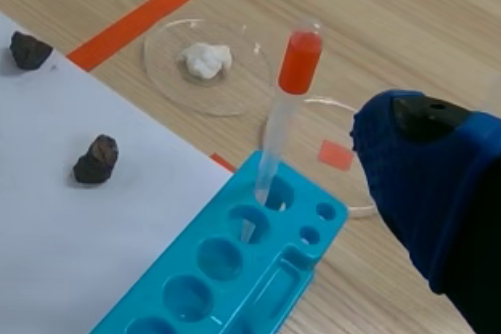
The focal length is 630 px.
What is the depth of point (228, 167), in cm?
37.9
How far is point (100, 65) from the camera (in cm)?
41.6
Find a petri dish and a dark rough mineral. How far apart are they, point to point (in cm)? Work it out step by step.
Petri dish: pixel (238, 90), depth: about 42.3 cm
Dark rough mineral: pixel (95, 164), depth: about 34.2 cm
Offset in the image plane: about 9.5 cm
Depth offset = 42.3 - 34.2 = 8.1 cm
Total distance = sqrt(offset in the image plane^2 + depth offset^2) = sqrt(9.5^2 + 8.1^2) = 12.5 cm
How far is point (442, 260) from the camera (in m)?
0.098
